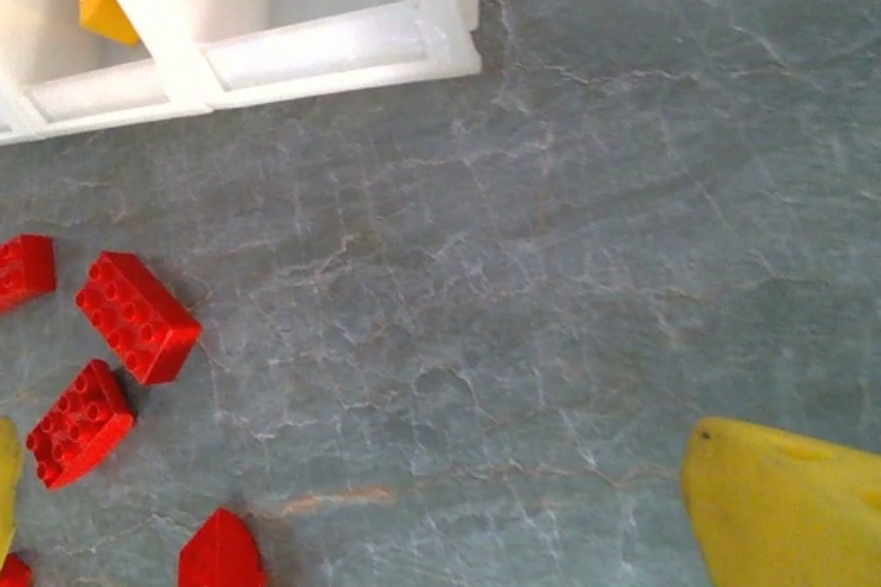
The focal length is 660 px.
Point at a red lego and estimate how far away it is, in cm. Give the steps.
Location: (147, 327)
Edge pixels: (90, 269), (180, 365)
Size in the image = √((180 − 90)² + (365 − 269)²) = 132 px
Real size ≈ 6.4 cm
Depth = focal length × real size ÷ size in the image = 660 × 6.4 ÷ 132 = 32.0 cm
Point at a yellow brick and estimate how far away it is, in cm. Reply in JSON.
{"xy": [101, 15], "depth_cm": 32.5}
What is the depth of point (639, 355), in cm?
20.4
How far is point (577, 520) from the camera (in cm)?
20.7
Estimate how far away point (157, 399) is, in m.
0.313
